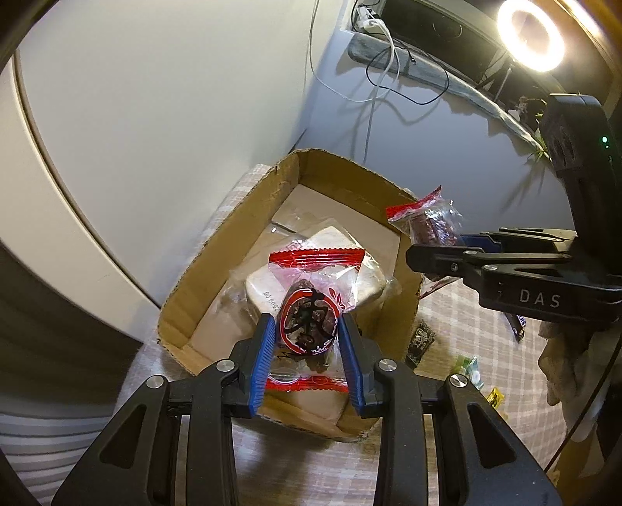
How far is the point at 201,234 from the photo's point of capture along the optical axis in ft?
0.85

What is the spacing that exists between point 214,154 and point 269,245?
115 millimetres

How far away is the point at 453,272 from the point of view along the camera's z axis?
0.12m

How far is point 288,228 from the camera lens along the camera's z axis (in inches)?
10.38

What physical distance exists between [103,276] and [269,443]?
180 mm

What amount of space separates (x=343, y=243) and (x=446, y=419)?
0.554ft

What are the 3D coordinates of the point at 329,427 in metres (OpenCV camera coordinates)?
(0.018, 0.131, 0.153)

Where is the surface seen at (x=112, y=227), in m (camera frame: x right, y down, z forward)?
(-0.125, -0.021, 0.116)

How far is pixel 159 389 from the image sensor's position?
0.198ft

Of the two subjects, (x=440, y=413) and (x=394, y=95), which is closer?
(x=440, y=413)

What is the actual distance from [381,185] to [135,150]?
24.9 centimetres

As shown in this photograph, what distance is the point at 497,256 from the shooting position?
0.303ft

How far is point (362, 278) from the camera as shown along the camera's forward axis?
0.20m

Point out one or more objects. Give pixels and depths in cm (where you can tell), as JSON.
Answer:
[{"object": "clear red-edged date packet", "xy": [308, 311]}, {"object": "ring light", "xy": [530, 35]}, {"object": "open cardboard box", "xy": [218, 249], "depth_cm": 18.8}, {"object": "wrapped white bread slice", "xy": [372, 283], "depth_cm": 19.6}]

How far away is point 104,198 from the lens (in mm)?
101

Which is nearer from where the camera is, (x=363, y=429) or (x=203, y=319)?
(x=363, y=429)

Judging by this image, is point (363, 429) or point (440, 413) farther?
point (363, 429)

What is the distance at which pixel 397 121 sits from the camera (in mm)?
534
